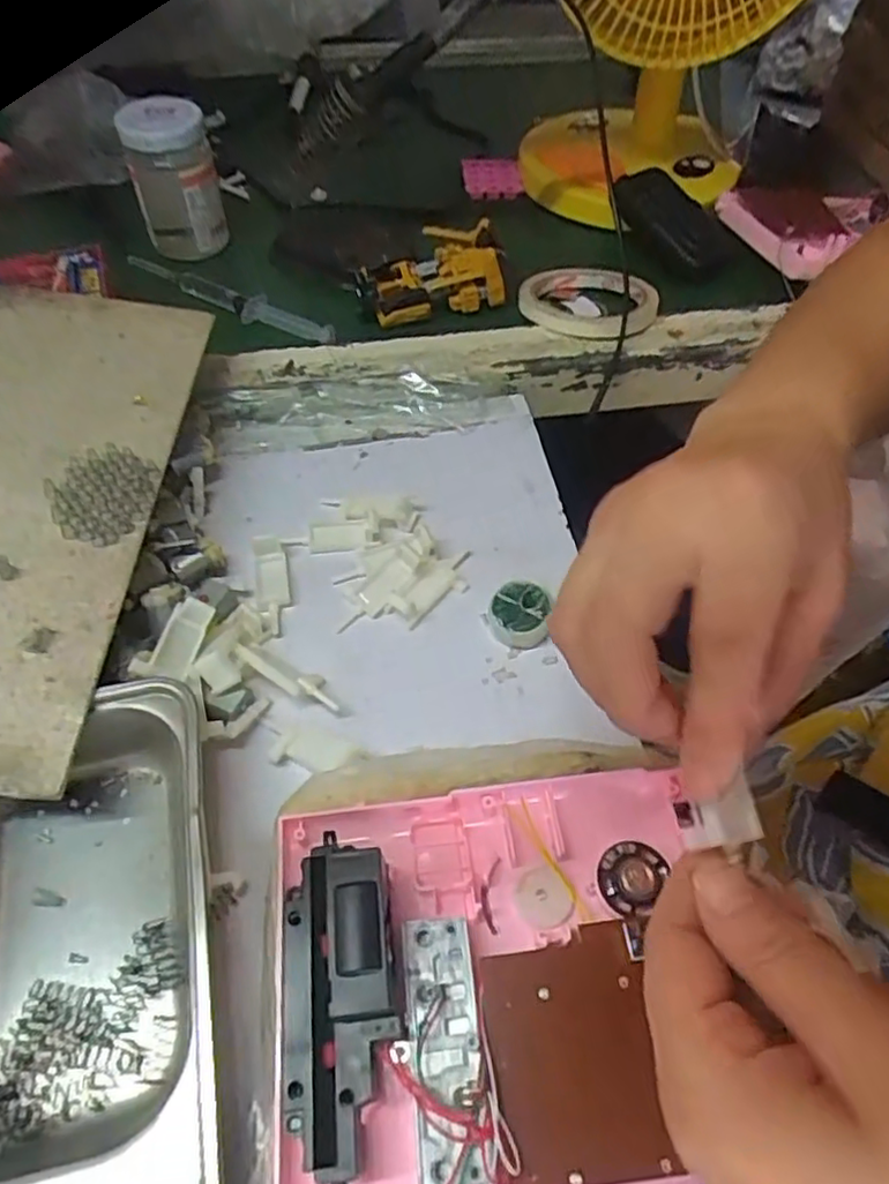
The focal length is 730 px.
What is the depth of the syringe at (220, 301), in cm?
53.4
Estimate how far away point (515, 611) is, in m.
0.37
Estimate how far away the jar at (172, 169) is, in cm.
55.5
